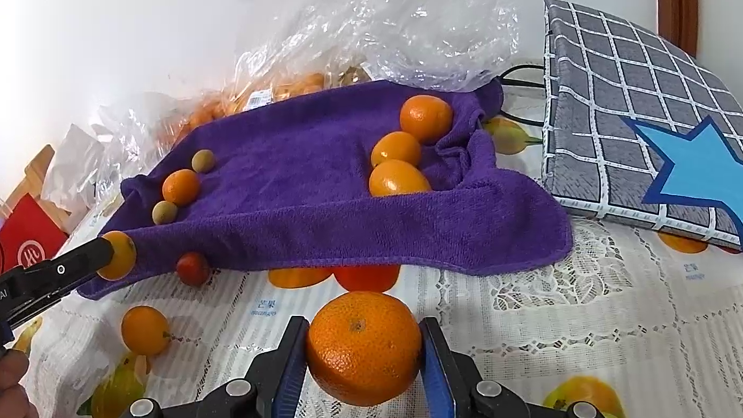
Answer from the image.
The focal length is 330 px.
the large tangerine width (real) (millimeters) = 37
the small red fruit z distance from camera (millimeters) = 199
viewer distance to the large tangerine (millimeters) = 97
